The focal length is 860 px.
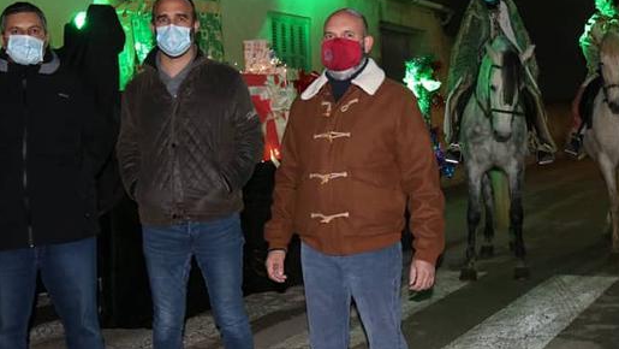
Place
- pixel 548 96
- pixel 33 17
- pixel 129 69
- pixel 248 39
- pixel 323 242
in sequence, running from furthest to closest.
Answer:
pixel 548 96, pixel 248 39, pixel 129 69, pixel 33 17, pixel 323 242

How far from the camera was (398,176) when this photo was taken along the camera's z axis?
3.87 m

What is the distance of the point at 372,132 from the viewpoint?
3749mm

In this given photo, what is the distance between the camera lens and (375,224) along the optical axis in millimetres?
3761

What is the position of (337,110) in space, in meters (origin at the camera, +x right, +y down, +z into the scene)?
(0.12, -0.29, 3.86)

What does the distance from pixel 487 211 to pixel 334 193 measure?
6942mm

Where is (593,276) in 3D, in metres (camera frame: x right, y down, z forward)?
(2.84, 1.02, 8.45)

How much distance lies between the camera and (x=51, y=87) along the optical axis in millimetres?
4494

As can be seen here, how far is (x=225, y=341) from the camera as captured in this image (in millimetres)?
4436

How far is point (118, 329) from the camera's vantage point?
7128 millimetres

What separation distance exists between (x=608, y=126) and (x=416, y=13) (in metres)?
10.8

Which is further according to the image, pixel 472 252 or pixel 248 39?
pixel 248 39

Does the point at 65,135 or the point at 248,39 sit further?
the point at 248,39

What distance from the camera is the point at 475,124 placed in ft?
29.5

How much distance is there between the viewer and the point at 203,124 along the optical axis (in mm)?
4262

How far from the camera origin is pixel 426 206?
3.78m

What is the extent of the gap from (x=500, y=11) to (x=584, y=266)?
2847 millimetres

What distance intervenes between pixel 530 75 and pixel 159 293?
19.4ft

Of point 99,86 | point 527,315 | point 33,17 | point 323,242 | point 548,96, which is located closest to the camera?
point 323,242

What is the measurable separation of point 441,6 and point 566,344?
15339 millimetres

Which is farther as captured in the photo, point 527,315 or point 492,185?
point 492,185

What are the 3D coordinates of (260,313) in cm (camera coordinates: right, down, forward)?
(-43, 122, 771)

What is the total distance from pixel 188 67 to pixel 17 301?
144 centimetres
